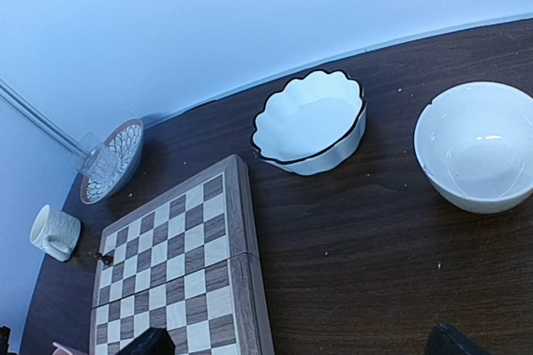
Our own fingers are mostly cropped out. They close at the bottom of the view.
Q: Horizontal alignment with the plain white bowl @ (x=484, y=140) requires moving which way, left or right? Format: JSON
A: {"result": "right"}
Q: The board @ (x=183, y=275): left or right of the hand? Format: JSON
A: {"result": "left"}
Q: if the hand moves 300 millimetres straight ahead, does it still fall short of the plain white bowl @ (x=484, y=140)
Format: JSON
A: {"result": false}
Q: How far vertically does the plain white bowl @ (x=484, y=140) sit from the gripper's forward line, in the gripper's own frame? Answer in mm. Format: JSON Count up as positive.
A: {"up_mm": 19}
